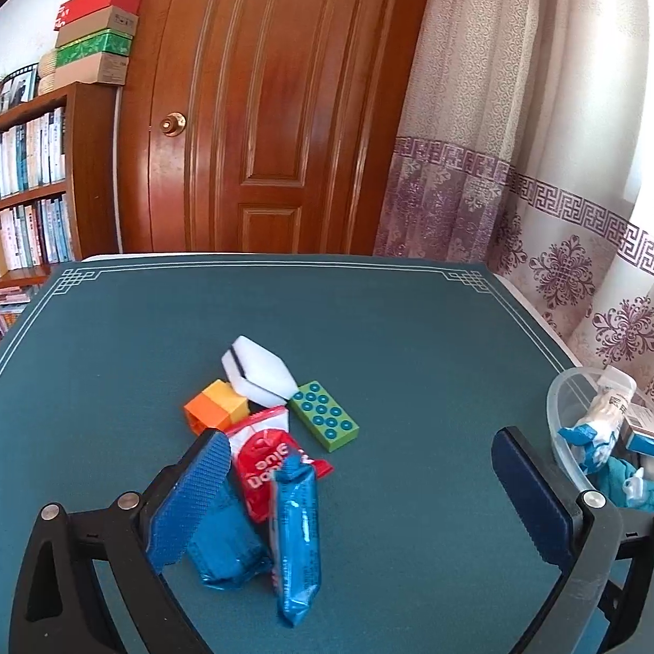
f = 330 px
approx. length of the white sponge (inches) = 2.5
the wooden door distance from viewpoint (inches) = 27.8
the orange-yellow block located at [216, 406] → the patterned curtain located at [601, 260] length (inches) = 23.3
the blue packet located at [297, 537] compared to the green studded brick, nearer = blue packet
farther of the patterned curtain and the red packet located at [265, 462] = patterned curtain
